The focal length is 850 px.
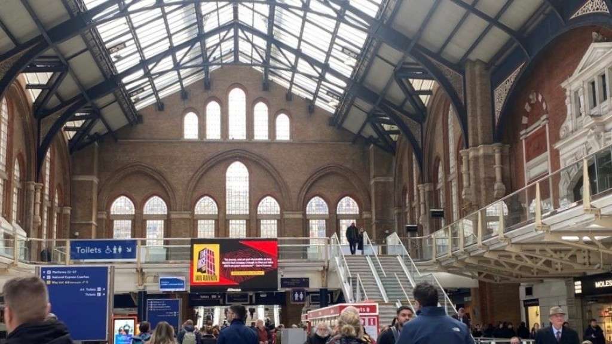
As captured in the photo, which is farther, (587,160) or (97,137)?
(97,137)

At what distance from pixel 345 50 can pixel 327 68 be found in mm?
2792

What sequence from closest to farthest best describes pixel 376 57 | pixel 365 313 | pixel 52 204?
pixel 365 313 < pixel 376 57 < pixel 52 204

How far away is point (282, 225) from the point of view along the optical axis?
50.9m

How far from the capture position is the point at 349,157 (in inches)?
2037

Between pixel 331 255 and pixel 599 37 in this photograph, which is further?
pixel 331 255

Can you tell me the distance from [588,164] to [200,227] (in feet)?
117

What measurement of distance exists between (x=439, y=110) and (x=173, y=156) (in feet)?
57.8

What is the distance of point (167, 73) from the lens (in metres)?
47.0

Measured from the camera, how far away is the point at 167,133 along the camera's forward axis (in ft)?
167

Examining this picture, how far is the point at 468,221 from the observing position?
2602 centimetres

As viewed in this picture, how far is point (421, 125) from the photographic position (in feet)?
140

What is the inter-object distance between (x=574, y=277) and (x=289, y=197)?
82.3ft

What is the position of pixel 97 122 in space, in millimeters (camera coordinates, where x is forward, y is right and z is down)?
(46938, -11494, -2746)

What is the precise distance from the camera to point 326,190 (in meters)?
51.6

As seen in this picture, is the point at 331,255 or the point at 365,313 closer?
the point at 365,313

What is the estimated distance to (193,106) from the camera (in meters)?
51.2

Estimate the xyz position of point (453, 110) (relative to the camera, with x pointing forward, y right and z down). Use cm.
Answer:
(3672, 634, -266)

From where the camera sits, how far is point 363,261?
3133cm

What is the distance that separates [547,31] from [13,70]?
19499 millimetres

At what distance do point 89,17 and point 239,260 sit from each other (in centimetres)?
1086

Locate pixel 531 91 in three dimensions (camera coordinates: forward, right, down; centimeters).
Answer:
(3056, 806, -288)

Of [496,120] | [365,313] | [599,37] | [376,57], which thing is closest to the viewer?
[365,313]
